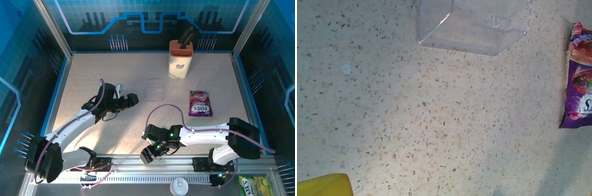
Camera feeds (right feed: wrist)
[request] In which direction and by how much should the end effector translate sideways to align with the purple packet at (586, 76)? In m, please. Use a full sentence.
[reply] To be in line with the purple packet at (586, 76), the fingertips should slide 0.173m right.
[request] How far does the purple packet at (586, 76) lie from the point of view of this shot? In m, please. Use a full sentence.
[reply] The z-distance from the camera to the purple packet at (586, 76) is 0.393m.
